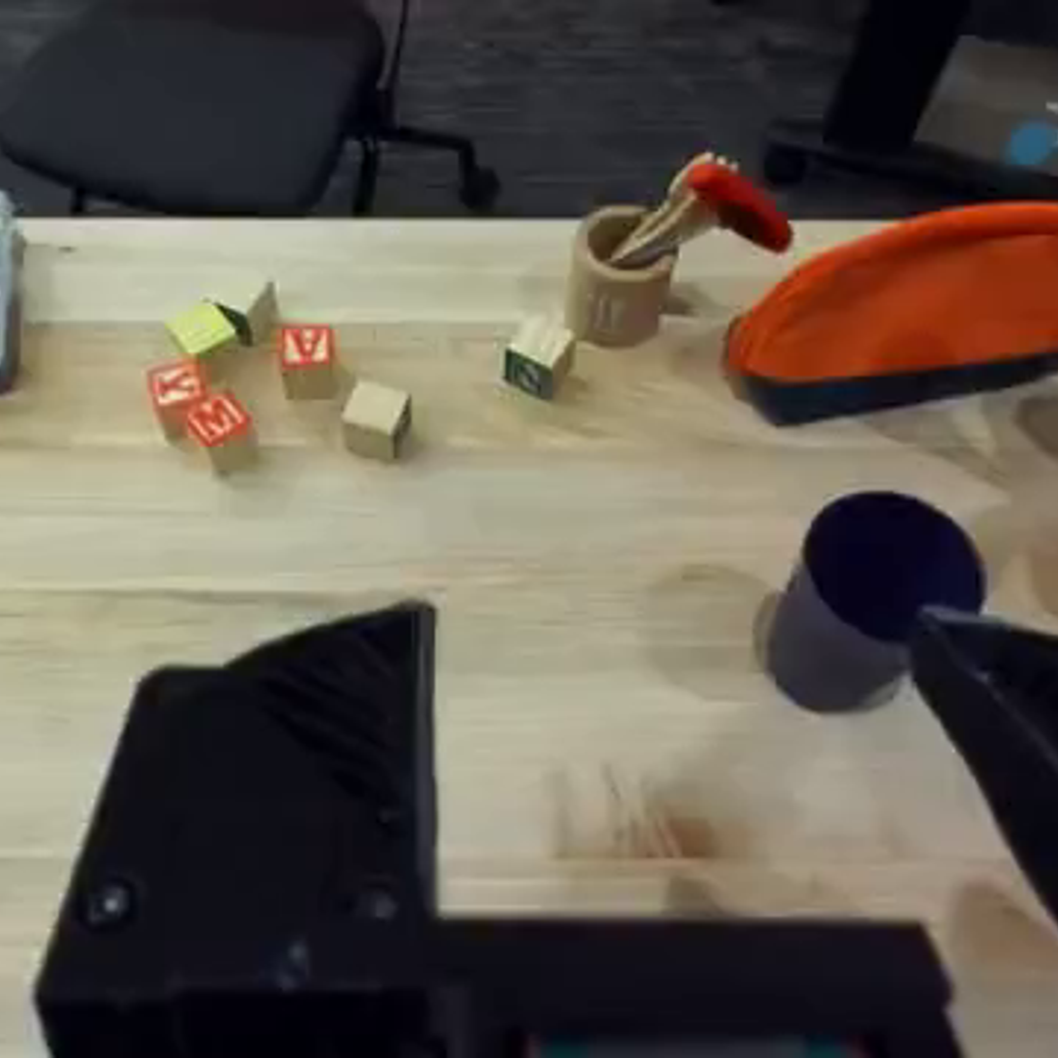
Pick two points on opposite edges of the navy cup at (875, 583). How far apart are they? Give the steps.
Actual size ≈ 11.3 cm
Endpoints: (773, 682), (946, 515)
Apparent size = √((946 - 773)² + (682 - 515)²) = 240 px
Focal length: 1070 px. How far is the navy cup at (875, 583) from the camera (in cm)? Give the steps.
Depth = focal length × actual size / apparent size = 1070 × 11.3 / 240 = 50.4 cm
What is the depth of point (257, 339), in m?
0.638
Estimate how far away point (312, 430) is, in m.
0.614
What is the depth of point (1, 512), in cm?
58.8
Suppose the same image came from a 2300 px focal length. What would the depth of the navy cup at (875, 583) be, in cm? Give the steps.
Depth = focal length × actual size / apparent size = 2300 × 11.3 / 240 = 108.3 cm
